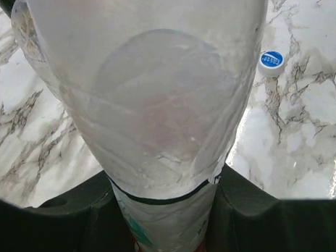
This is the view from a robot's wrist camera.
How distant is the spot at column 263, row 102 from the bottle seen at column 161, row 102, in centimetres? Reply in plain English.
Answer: Straight-line distance, the bottle seen at column 161, row 102 to the spot at column 263, row 102: 27.6 cm.
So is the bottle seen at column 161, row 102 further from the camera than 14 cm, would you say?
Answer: no
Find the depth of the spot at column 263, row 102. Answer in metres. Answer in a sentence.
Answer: The camera sees the spot at column 263, row 102 at a depth of 0.313 m.
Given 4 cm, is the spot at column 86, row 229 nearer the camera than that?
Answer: no
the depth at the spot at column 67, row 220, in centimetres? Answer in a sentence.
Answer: Seen from the camera, the spot at column 67, row 220 lies at a depth of 5.1 cm.
